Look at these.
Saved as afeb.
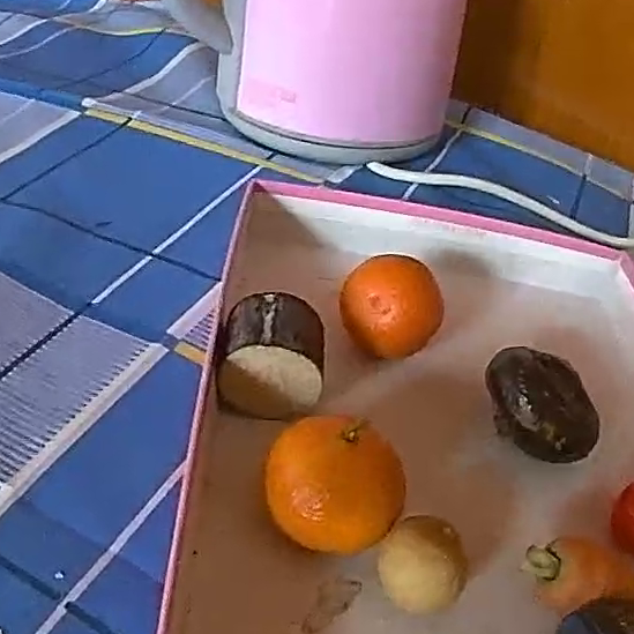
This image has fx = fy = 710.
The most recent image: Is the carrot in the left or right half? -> Right.
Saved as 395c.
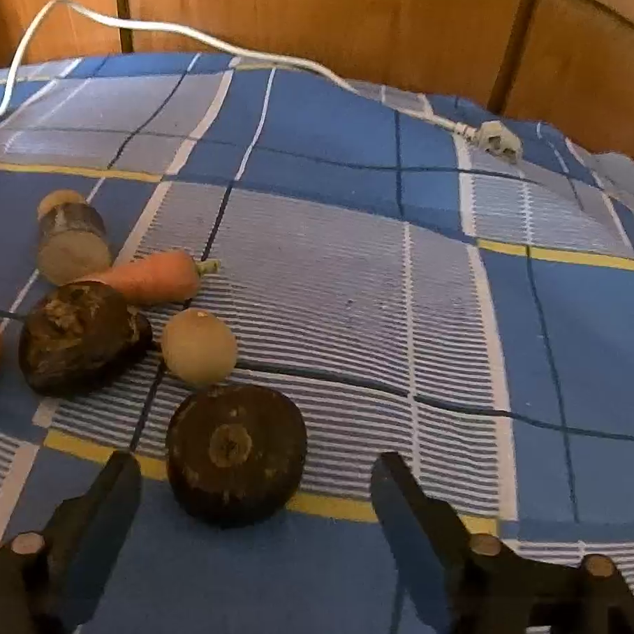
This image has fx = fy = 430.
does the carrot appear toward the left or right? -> Left.
